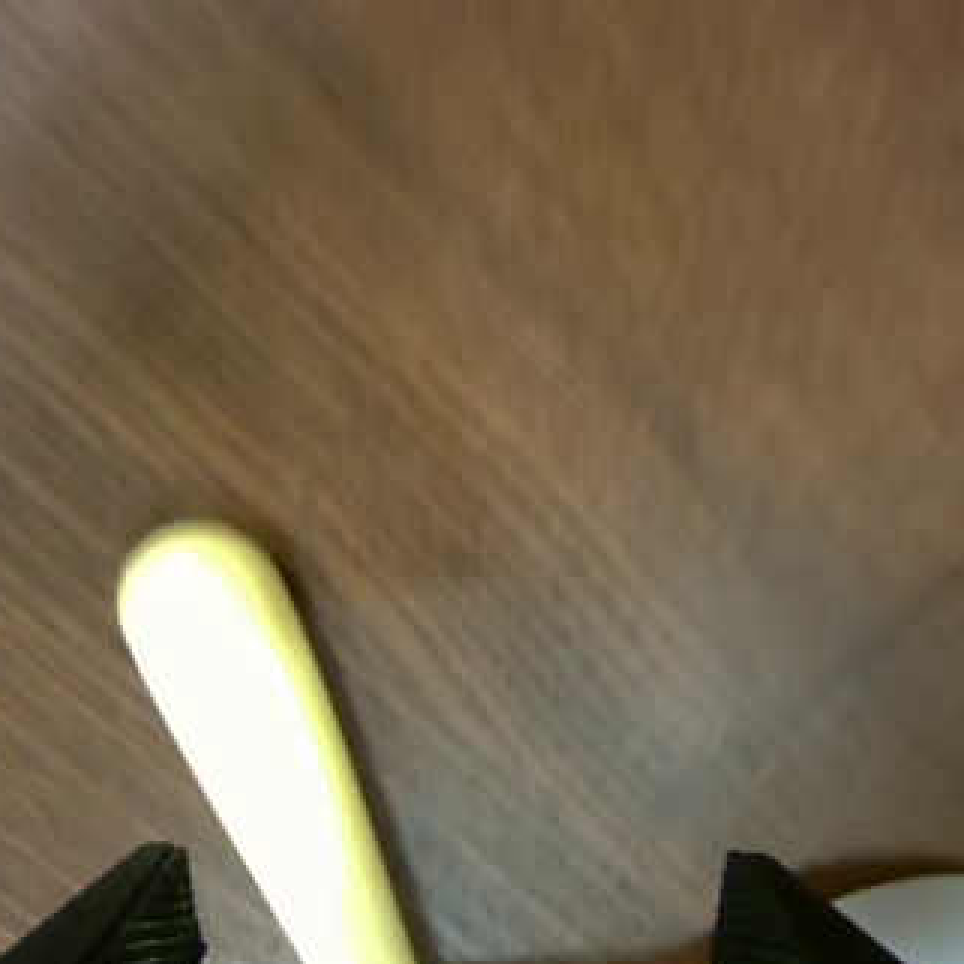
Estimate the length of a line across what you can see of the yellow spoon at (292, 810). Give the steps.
True size ≈ 1.9 cm
Edge pixels: (233, 836), (355, 784)
Size in pixels = √((355 - 233)² + (836 - 784)²) = 133 px
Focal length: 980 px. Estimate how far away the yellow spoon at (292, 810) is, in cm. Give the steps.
Depth = focal length × true size / size in pixels = 980 × 1.9 / 133 = 14.0 cm
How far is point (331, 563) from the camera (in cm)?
13.5
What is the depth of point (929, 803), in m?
0.156
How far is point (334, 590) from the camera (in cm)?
13.6
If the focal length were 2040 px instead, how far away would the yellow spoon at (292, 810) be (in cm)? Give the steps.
Depth = focal length × true size / size in pixels = 2040 × 1.9 / 133 = 29.1 cm
